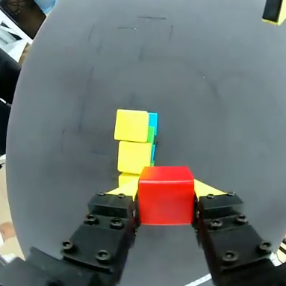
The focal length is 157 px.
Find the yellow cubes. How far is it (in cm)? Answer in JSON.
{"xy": [133, 156], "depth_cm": 14.8}
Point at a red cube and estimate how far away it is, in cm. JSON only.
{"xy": [166, 196], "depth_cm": 8.2}
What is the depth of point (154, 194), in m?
0.082
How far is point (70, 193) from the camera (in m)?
0.217
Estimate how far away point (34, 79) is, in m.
0.239
